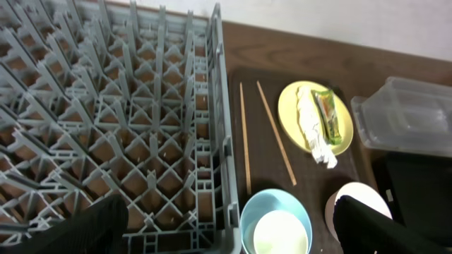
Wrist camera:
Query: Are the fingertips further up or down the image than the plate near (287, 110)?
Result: The fingertips are further down in the image.
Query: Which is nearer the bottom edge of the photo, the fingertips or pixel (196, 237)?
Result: Pixel (196, 237) is closer to the bottom edge than the fingertips.
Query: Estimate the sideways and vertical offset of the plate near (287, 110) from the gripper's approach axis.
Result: You'd move 13.2 cm right and 11.7 cm down.
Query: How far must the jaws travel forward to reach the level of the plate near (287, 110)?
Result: Close to 40.2 cm.
